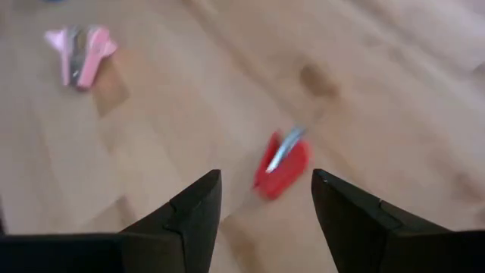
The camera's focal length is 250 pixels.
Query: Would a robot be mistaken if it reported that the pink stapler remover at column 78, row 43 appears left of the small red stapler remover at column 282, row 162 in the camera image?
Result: no
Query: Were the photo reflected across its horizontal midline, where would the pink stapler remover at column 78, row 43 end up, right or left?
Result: left
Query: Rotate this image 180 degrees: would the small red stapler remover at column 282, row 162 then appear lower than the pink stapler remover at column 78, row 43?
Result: no
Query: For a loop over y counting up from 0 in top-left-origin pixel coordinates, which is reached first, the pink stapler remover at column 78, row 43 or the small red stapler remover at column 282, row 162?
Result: the pink stapler remover
